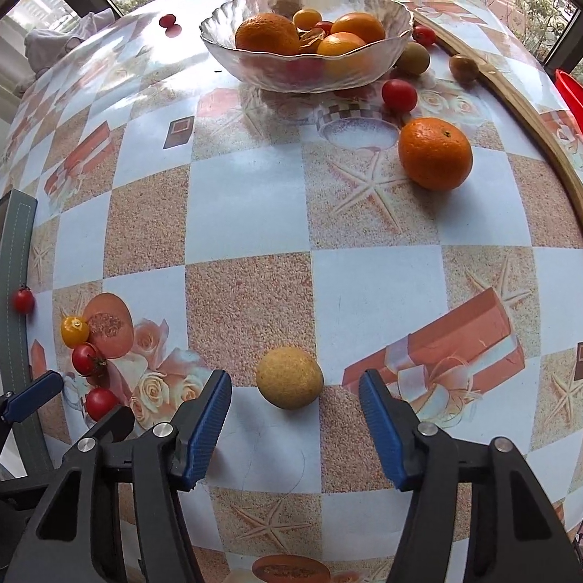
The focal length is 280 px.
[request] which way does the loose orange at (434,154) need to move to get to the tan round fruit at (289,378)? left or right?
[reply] left
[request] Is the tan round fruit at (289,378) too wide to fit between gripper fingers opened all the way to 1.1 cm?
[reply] yes
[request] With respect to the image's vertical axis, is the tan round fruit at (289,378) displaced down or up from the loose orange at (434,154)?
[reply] down
